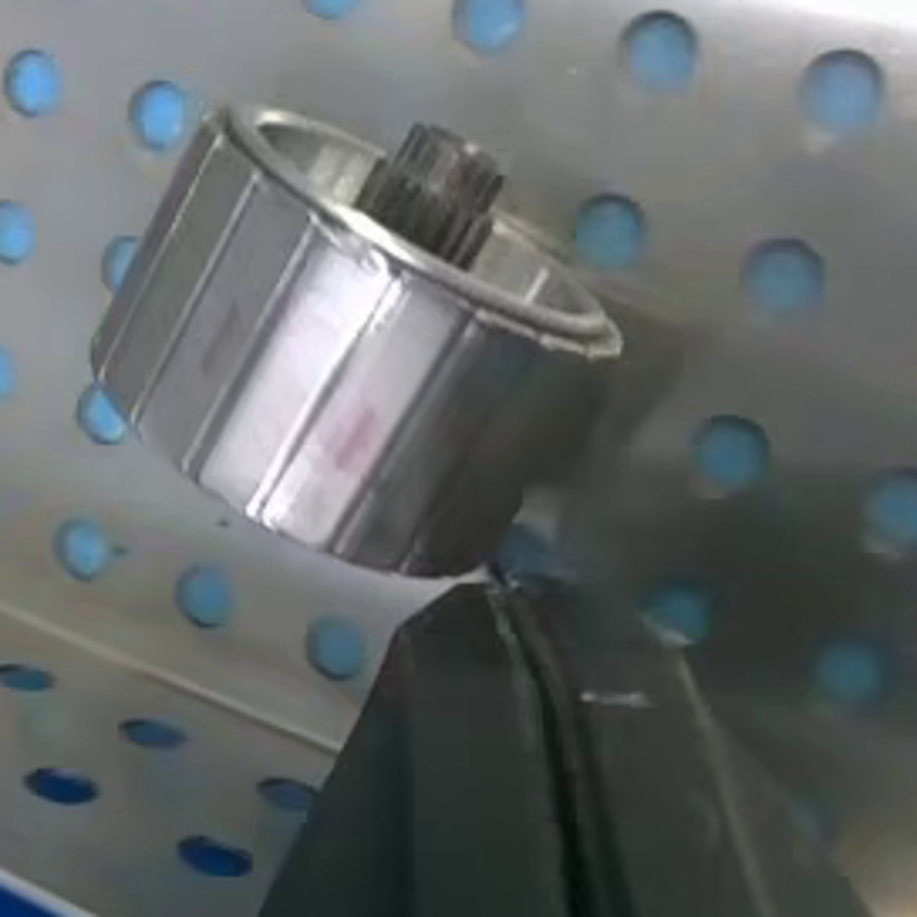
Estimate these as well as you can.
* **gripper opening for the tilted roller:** 0.032 m
